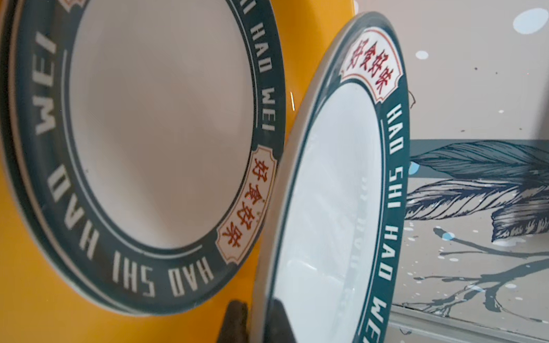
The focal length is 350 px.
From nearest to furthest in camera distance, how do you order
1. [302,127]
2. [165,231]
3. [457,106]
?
1. [302,127]
2. [165,231]
3. [457,106]

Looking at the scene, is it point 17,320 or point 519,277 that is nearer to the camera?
point 17,320

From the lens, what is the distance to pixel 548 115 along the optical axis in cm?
36.0

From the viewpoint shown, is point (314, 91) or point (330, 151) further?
point (330, 151)

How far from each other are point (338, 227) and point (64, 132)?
120mm

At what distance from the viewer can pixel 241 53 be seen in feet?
0.698

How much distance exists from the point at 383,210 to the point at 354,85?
9.3 cm

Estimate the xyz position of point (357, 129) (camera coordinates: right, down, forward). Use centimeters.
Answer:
(3.9, -2.0, 16.9)

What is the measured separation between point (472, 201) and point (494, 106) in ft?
0.618

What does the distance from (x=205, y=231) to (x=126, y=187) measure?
5.6cm

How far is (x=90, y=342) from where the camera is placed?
159 millimetres

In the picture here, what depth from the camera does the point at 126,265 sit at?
0.443 feet

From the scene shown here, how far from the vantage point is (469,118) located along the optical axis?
0.388 meters

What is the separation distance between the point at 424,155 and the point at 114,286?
41.7cm

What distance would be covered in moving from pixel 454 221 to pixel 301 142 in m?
0.554

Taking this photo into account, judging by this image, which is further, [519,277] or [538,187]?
[519,277]

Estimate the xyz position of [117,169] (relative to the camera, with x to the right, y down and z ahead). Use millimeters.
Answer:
(-63, -1, 139)

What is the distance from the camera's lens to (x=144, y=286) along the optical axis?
141mm

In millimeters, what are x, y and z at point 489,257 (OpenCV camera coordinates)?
(358, 128, 641)

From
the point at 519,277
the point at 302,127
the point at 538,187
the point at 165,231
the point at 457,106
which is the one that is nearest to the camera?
the point at 302,127

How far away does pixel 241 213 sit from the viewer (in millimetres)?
216

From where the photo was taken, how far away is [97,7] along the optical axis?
0.389ft

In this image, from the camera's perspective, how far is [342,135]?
0.154 metres
